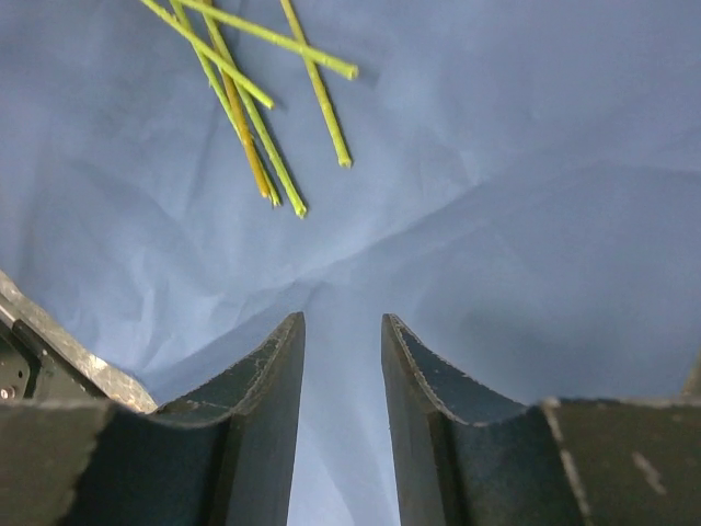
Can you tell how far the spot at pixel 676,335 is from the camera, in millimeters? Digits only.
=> 170
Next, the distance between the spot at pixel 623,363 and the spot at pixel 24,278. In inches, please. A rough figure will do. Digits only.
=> 17
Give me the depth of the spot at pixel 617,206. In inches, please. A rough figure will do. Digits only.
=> 7
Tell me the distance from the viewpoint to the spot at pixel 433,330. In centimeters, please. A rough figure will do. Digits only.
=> 21
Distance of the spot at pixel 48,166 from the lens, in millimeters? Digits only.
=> 340
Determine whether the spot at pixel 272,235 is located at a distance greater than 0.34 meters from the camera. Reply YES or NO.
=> NO
